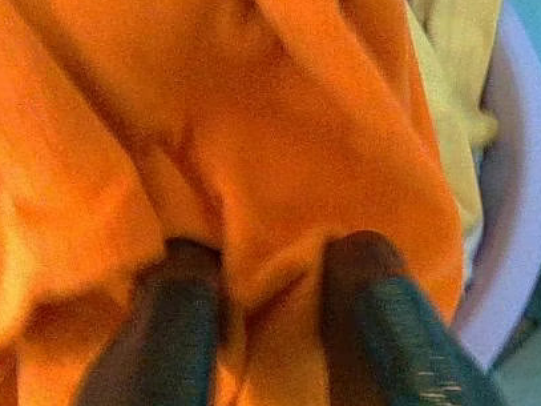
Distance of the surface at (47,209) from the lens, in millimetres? About 76 mm
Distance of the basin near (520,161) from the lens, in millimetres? About 184 mm
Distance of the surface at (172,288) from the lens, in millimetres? About 74 mm
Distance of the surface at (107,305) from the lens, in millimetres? About 85 mm
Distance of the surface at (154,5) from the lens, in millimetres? About 79 mm
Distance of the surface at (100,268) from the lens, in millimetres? About 79 mm
